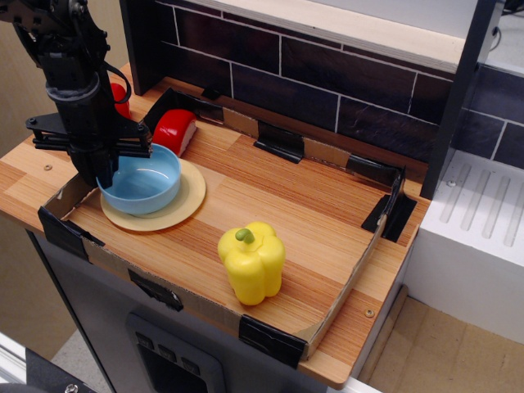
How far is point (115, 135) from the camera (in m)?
0.406
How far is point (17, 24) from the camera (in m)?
0.320
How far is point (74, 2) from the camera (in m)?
0.322
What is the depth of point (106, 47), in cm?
38.3
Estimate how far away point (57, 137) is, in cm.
42.7
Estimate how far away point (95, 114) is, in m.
0.387
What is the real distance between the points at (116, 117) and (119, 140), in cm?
2.0
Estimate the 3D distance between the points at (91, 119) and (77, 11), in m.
0.091
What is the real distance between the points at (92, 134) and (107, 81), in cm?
4.6
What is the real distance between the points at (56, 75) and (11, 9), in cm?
7.8
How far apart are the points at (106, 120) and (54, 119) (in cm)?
4.4
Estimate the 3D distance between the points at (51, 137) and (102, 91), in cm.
6.9
